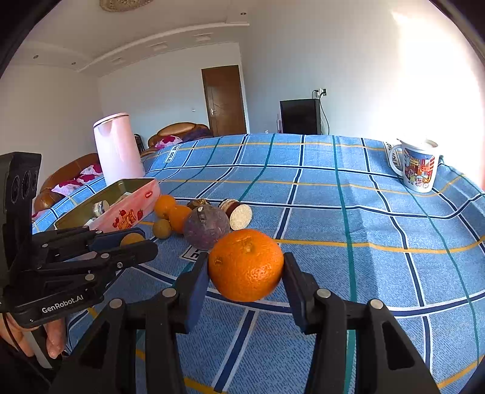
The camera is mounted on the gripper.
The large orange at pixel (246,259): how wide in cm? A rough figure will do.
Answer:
4
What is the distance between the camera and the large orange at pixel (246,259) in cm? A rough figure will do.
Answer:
10
